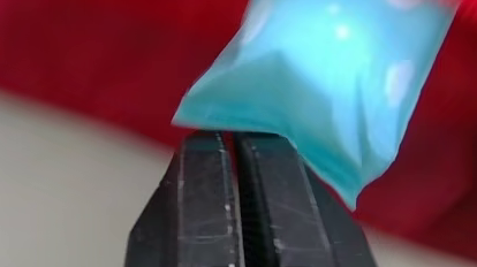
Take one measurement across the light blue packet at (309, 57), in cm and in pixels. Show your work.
Physical size ≈ 4.1 cm
Edge pixels: (240, 23), (414, 109)
Apparent size = √((414 − 240)² + (109 − 23)²) = 194 px
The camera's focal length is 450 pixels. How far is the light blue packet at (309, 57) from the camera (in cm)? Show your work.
Depth = focal length × physical size / apparent size = 450 × 4.1 / 194 = 9.5 cm
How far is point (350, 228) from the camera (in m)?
0.064
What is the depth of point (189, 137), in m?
0.083
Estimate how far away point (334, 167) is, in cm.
8.9
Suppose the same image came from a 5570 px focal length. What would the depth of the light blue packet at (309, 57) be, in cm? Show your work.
Depth = focal length × physical size / apparent size = 5570 × 4.1 / 194 = 117.7 cm
